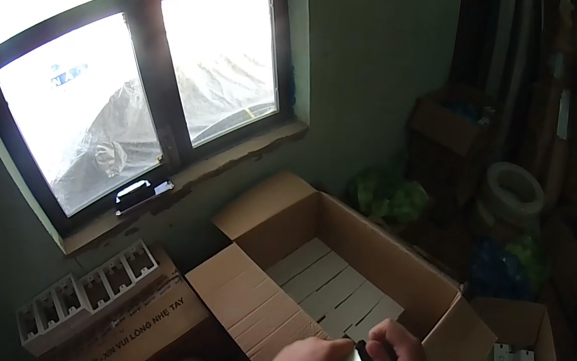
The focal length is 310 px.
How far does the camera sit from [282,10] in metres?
0.812

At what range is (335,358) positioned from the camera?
1.072ft

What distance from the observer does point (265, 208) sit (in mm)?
845

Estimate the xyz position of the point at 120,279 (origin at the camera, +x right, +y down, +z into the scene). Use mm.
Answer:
(-422, 233, 669)

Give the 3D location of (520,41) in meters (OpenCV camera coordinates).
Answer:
(1.603, -1.065, 1.574)

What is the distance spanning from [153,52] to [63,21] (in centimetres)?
23.6

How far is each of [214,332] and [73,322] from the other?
35.9cm

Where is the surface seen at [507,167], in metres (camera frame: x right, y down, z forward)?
(1.207, -0.122, 1.415)

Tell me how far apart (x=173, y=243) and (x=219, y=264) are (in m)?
0.190

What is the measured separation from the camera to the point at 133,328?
0.589m

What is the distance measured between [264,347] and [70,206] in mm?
603

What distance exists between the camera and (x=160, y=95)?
71.6cm

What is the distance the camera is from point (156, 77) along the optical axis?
2.247 ft

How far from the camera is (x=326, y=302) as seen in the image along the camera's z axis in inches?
31.52

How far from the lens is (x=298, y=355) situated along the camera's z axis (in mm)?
333

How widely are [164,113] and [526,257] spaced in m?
1.349

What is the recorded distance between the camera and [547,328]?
2.046 ft

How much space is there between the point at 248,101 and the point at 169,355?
267.4 centimetres
